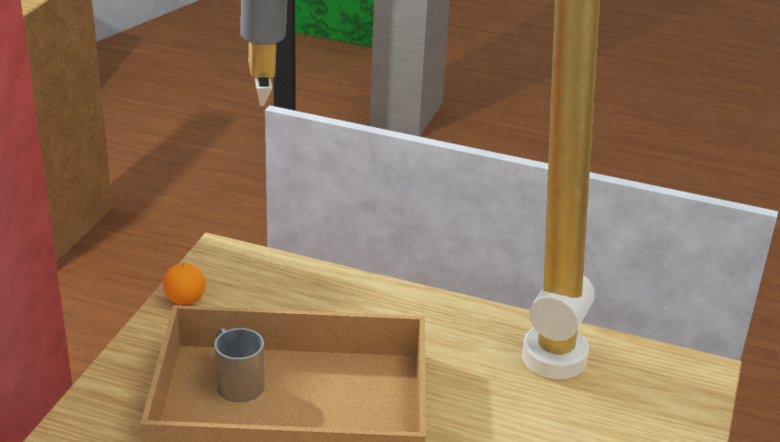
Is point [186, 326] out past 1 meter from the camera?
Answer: yes
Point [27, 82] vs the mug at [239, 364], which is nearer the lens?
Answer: mug at [239, 364]
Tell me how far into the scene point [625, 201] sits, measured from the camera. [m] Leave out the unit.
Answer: 2.16
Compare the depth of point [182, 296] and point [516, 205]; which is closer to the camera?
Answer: point [182, 296]
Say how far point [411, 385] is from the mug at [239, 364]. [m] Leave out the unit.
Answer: 0.26
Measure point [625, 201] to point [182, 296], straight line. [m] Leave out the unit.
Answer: 0.79
